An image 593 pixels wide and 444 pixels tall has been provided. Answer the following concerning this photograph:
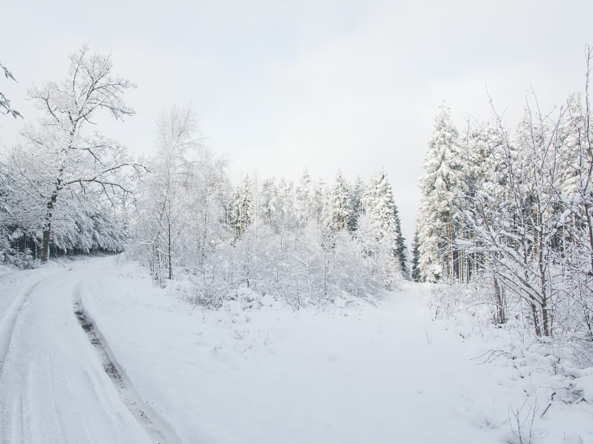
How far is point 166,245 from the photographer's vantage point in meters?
13.7

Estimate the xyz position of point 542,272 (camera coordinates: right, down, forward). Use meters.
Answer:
(4.07, 0.84, 4.73)

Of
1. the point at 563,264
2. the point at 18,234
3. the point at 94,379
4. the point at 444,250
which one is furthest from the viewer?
the point at 18,234

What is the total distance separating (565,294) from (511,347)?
1679 millimetres

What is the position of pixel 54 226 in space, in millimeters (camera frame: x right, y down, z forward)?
(-19089, 380, 20091)

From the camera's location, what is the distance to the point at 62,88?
17.5 metres

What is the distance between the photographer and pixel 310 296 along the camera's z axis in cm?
1223

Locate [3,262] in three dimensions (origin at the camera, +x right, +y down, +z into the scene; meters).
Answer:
(-18.72, 2.57, 16.11)

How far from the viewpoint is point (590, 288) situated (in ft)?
12.7

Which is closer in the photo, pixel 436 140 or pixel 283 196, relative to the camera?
pixel 436 140

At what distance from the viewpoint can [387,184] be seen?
32257mm

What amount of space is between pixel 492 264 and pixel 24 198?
2668 cm

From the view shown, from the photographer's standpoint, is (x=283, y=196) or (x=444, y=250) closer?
(x=444, y=250)

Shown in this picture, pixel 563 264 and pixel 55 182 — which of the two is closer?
pixel 563 264

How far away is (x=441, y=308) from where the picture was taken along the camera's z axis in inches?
469

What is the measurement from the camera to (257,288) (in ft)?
37.2

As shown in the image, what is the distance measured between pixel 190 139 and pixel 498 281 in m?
15.8

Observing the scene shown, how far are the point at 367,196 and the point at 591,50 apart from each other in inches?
1210

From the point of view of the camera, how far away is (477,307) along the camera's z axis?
10793 millimetres

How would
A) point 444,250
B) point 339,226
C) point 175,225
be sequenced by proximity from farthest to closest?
1. point 339,226
2. point 175,225
3. point 444,250

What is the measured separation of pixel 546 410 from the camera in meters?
3.35

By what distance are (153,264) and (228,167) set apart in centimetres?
941

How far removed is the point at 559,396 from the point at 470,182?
349cm
